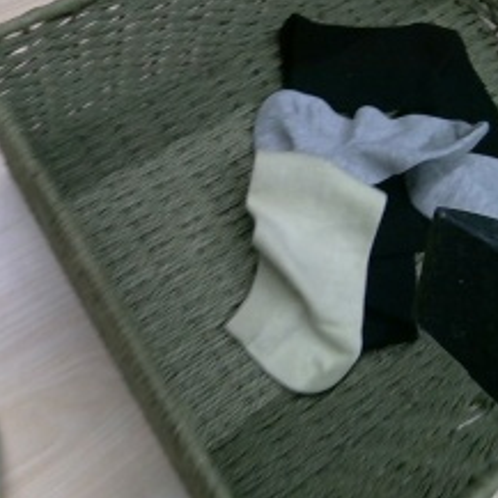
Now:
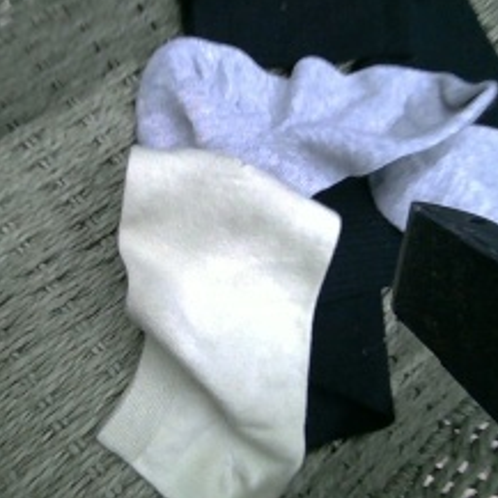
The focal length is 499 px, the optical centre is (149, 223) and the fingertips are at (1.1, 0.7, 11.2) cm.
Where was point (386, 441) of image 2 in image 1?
[415, 361]
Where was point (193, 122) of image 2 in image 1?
[293, 138]
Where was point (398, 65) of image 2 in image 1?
[427, 114]
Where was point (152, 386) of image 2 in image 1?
[263, 297]
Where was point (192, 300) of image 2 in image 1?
[293, 241]
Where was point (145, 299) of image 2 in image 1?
[264, 237]
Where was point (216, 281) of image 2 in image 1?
[307, 232]
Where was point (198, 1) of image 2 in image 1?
[294, 69]
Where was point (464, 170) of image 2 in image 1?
[470, 178]
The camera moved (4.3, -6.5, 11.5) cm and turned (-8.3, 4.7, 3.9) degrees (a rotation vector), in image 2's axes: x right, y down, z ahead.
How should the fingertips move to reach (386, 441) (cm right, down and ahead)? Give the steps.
Match in image 1: (415, 361)
Lens distortion: small
With the camera's turn undone = (415, 361) rotated by (8.3, -4.7, -3.9) degrees = (364, 266)
Disparity in y = 266 - 441 = -175 px
Pixels from centre = 266 - 223 = 43 px
Depth = (focal length · move down - pixels from centre · move ahead) / disparity = (499 · (-6.5) - 43 · 11.5) / (-175) = (-3243.5 - 494.5) / (-175) = -3738 / (-175) = 21.4 cm
Right of the camera ≈ 10.3 cm
Down from the camera ≈ 9.4 cm
From the fingertips = (right, down, depth) - fingertips = (10.3, 9.4, 21.4) - (1.1, 0.7, 11.2) = (9.2, 8.7, 10.2) cm
Is that point where the fingertips would close? no
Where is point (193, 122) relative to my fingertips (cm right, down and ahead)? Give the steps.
Match in image 1: (293, 138)
Lens distortion: small
With the camera's turn undone = (293, 138) rotated by (8.3, -4.7, -3.9) degrees = (245, 55)
Disparity in y = 55 - 122 = -67 px
Pixels from centre = 55 - 223 = -168 px
Depth = (focal length · move down - pixels from centre · move ahead) / disparity = (499 · (-6.5) - (-168) · 11.5) / (-67) = (-3243.5 - (-1932)) / (-67) = -1311.5 / (-67) = 19.6 cm
Right of the camera = (x - centre x) · depth / focal length = (193 - 149) · 19.6 / 499 = 1.7 cm
Down from the camera = (y - centre y) · depth / focal length = (122 - 223) · 19.6 / 499 = -4.0 cm
From the fingertips = (right, down, depth) - fingertips = (1.7, -4.0, 19.6) - (1.1, 0.7, 11.2) = (0.6, -4.7, 8.4) cm
Is that point where the fingertips would close? no
